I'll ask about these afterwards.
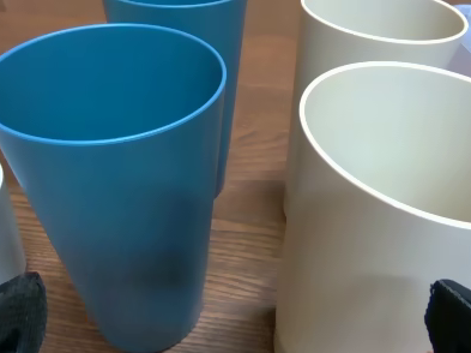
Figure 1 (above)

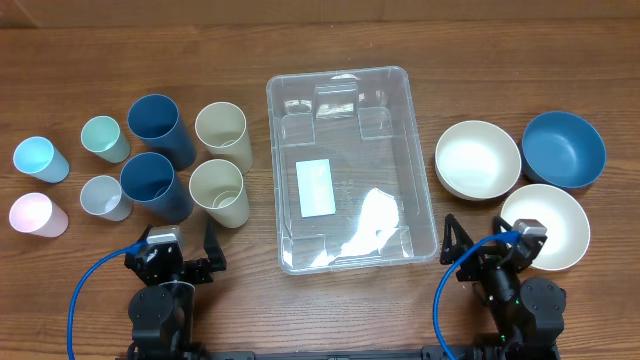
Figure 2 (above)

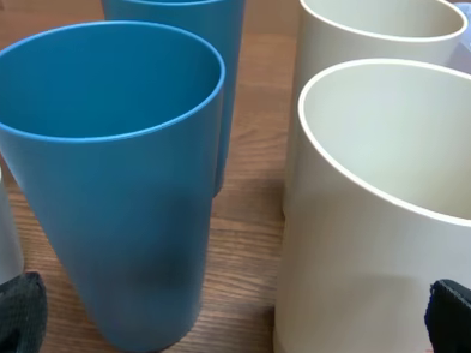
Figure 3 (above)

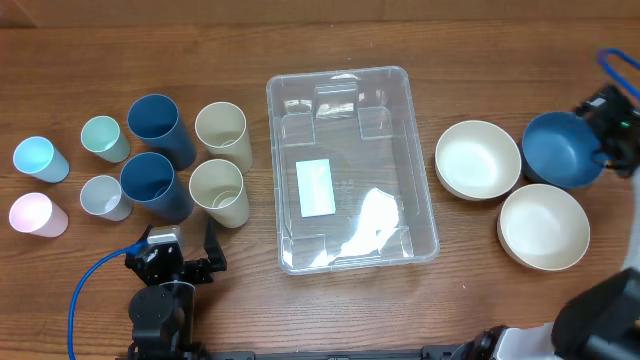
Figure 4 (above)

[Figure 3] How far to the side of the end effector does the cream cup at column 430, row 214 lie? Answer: right by 0.049 meters
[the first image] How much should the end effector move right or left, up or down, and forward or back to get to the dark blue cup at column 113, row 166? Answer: left by 0.038 meters, then up by 0.017 meters, then forward by 0.035 meters
